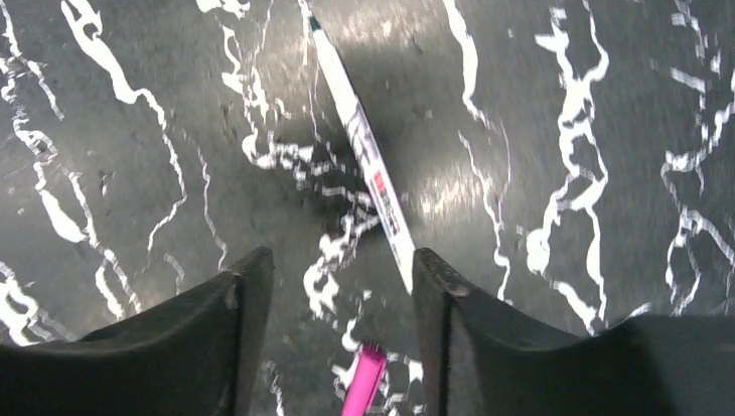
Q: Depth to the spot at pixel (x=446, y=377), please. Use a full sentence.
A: From the viewpoint of this photo, the spot at pixel (x=446, y=377) is 96 millimeters away.
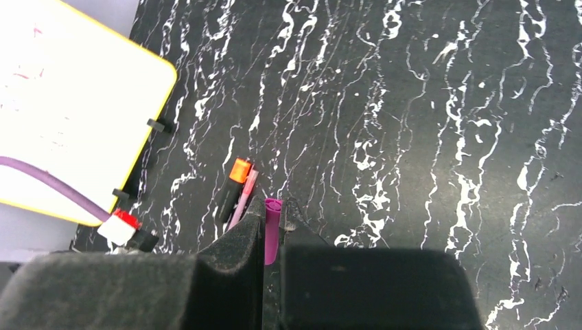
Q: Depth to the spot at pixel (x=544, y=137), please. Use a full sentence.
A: From the viewpoint of this photo, the spot at pixel (x=544, y=137) is 333 millimeters away.
